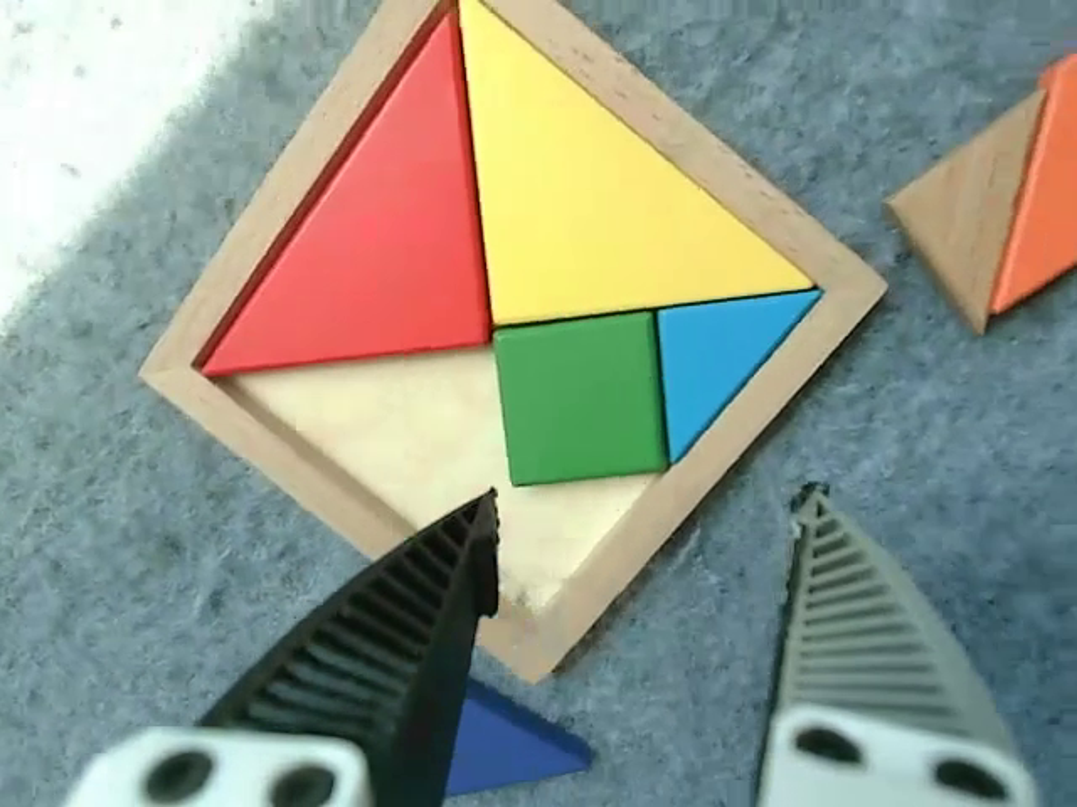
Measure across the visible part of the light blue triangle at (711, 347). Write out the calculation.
Physical size ≈ 2.3 cm
Opposite edges: (667, 309), (748, 380)
Apparent size = sqrt((748 - 667)^2 + (380 - 309)^2) = 108 px
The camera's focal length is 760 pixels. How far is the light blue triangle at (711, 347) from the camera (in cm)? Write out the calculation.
Distance from the camera = focal length * physical size / apparent size = 760 * 2.3 / 108 = 16.2 cm
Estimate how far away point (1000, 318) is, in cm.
16.4
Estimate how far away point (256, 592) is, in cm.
19.6
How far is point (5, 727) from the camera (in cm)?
21.3
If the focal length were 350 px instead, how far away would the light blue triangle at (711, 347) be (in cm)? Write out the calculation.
Distance from the camera = focal length * physical size / apparent size = 350 * 2.3 / 108 = 7.5 cm
